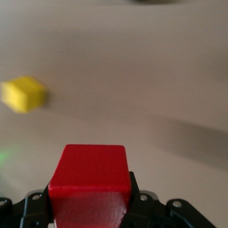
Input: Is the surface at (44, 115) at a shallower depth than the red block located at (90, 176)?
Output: No
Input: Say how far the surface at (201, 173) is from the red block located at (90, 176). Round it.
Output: 21 cm or so.
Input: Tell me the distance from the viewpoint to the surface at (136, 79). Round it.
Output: Approximately 26 cm.
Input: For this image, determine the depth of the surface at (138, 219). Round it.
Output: Estimated at 9 cm.
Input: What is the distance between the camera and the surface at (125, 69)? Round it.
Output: That's 26 cm.
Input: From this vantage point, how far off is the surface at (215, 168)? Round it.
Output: 26 cm from the camera.
